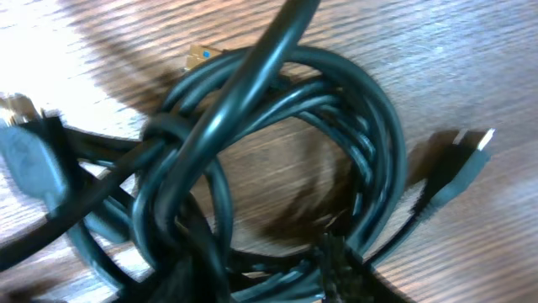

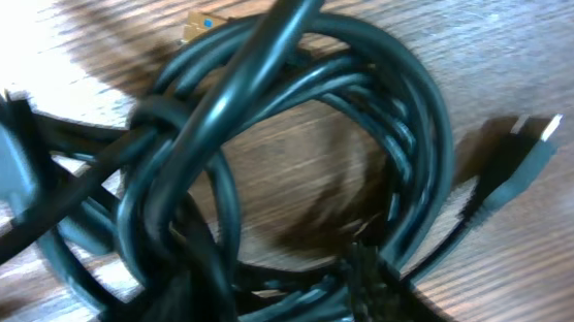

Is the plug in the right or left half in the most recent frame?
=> Right.
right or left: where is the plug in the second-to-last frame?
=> Right.
